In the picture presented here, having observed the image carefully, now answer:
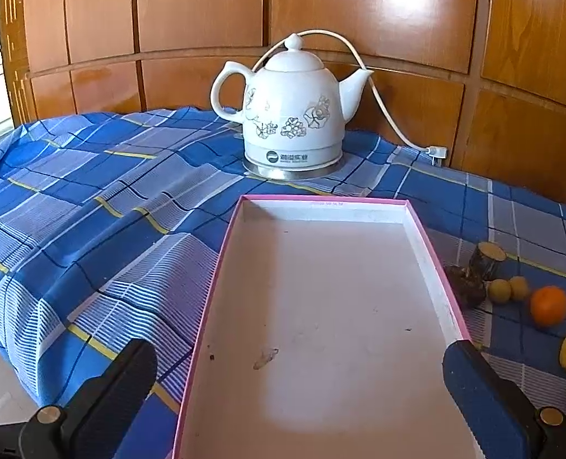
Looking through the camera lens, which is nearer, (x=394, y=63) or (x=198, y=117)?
(x=394, y=63)

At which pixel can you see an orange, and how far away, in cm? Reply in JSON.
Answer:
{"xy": [548, 304], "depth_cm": 23.8}

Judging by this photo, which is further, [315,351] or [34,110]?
[34,110]

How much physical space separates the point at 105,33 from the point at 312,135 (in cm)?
74.3

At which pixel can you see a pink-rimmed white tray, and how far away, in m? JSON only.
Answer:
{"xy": [436, 274], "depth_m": 0.269}

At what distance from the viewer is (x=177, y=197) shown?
423 millimetres

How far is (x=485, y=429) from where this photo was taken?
6.9cm

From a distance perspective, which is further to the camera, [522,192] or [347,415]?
[522,192]

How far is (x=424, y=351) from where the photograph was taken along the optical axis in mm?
233

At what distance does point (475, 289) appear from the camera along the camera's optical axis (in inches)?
10.42

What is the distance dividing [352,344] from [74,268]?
0.855ft

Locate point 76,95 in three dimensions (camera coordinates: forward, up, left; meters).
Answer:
(0.930, 0.448, 0.688)

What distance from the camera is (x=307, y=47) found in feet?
1.844

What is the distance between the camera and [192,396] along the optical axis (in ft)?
0.622

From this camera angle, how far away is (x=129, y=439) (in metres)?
0.165

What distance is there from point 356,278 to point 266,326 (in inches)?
3.78

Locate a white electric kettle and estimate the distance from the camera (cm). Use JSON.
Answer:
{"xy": [294, 116], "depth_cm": 42.5}

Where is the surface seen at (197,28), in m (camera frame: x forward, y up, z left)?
(0.634, 0.434, 0.187)

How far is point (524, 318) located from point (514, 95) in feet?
1.252

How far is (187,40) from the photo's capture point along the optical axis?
2.173ft
